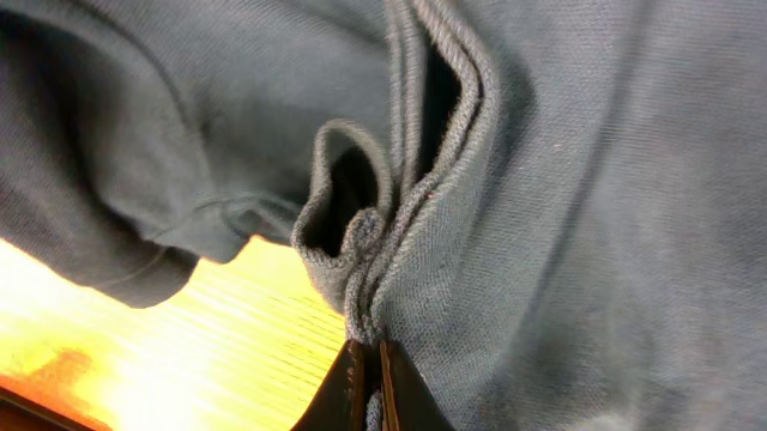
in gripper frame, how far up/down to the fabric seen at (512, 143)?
Move 39 millimetres up.
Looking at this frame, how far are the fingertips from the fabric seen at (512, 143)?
Close to 83 millimetres.
